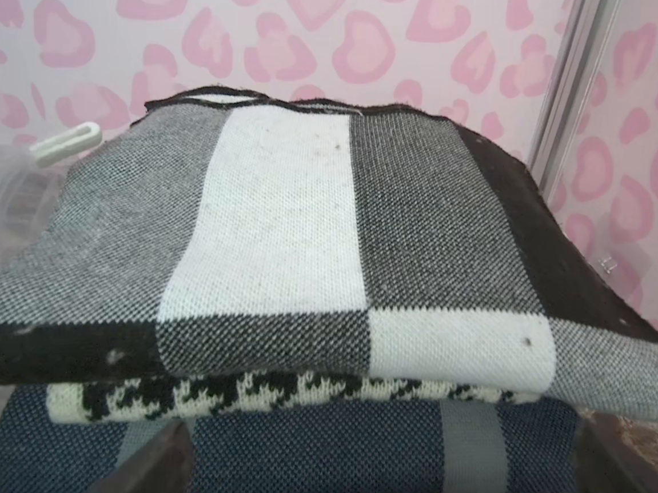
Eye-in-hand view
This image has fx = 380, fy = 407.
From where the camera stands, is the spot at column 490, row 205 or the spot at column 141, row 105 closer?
The spot at column 490, row 205.

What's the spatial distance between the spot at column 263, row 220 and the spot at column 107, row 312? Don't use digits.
Three inches.

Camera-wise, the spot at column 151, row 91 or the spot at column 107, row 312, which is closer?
The spot at column 107, row 312.

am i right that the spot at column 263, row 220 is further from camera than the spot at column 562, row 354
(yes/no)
Yes.

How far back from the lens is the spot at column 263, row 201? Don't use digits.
Eight inches.

